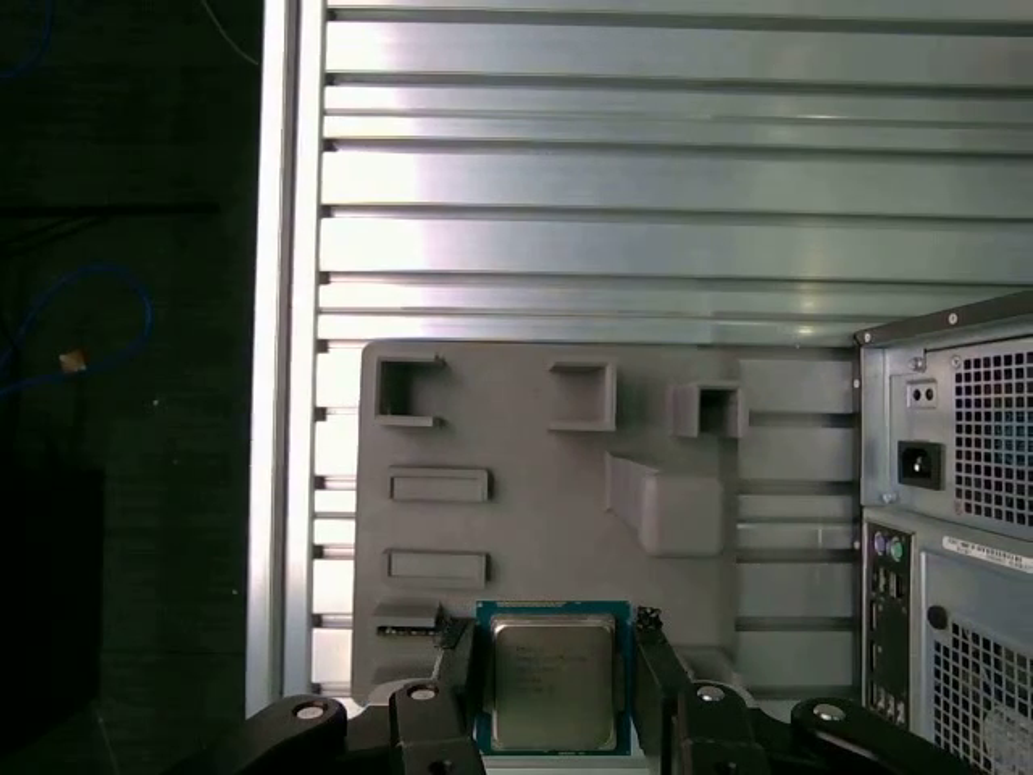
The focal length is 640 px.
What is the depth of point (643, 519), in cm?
23.2
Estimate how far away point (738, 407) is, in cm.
33.2
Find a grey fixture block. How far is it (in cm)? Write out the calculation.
Pixel: (672, 509)
Endpoints: (664, 472), (664, 556)
Size in pixels = 556 - 472 = 84 px
Actual size ≈ 3.0 cm
Depth = focal length × actual size / size in pixels = 640 × 3.0 / 84 = 22.9 cm
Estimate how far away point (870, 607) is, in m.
0.352
